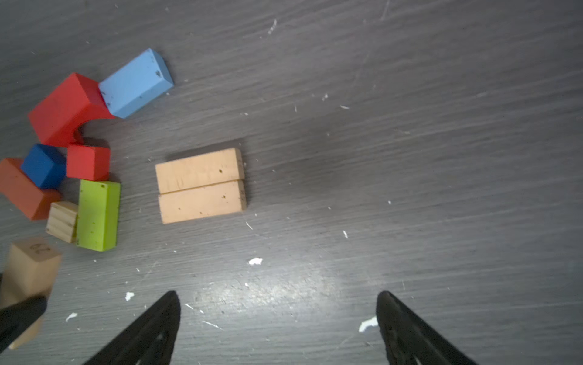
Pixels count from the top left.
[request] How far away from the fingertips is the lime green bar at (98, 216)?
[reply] 8.0 inches.
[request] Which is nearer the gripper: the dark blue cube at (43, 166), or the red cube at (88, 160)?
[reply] The red cube.
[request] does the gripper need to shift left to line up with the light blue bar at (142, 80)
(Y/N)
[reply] Y.
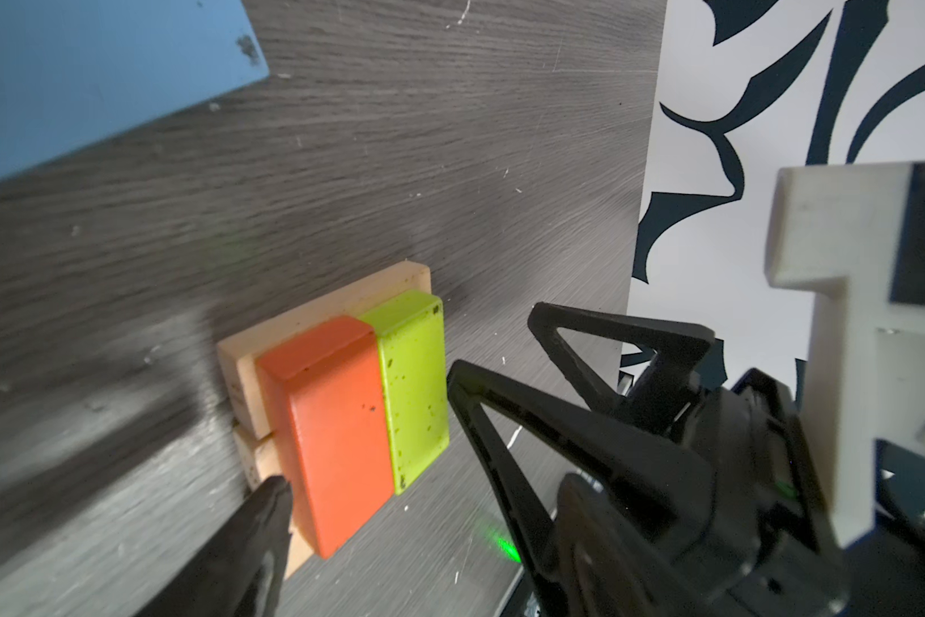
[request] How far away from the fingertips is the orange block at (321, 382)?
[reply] 1.4 inches.
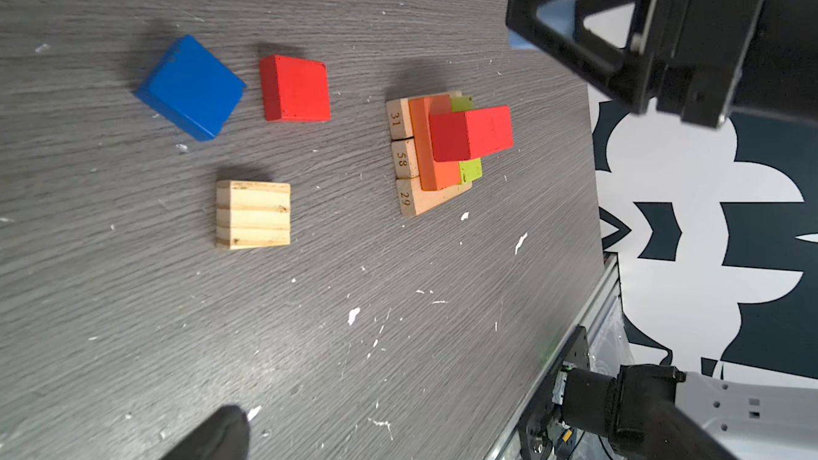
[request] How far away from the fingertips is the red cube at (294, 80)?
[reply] 6.8 inches.
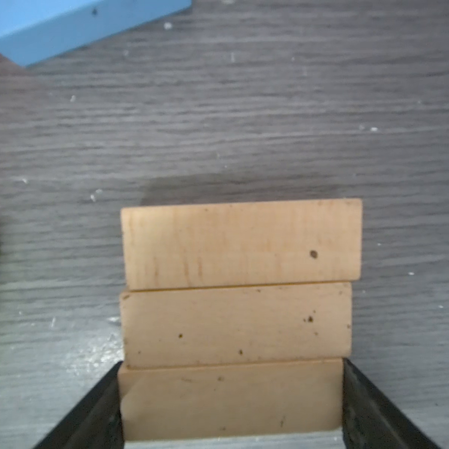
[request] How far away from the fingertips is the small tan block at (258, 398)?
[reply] 0.7 inches.
